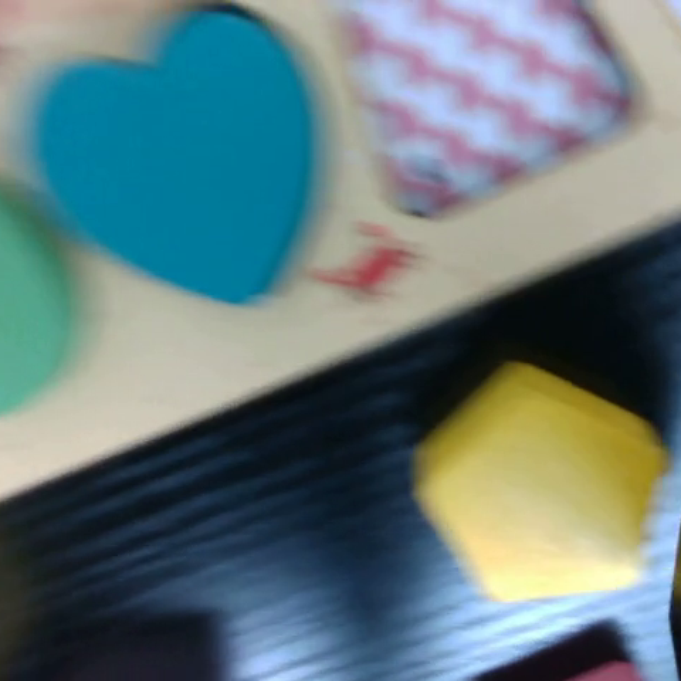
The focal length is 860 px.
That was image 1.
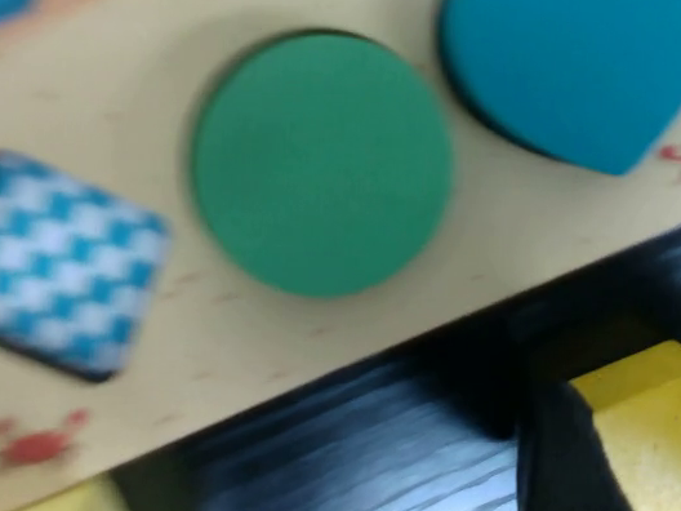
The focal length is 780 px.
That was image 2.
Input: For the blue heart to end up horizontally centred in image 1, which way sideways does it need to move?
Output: right
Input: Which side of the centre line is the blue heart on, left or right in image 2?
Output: right
